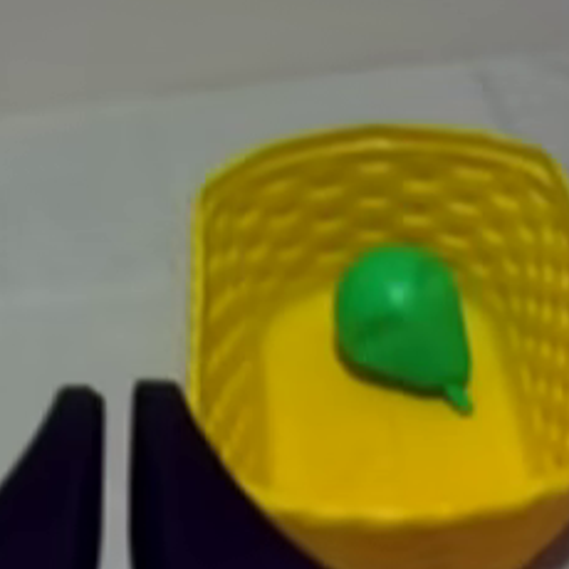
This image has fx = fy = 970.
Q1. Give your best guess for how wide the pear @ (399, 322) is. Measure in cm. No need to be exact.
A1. around 6 cm

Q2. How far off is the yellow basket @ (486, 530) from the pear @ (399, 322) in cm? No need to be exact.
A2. around 14 cm

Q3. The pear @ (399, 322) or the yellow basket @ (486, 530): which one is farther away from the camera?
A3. the pear

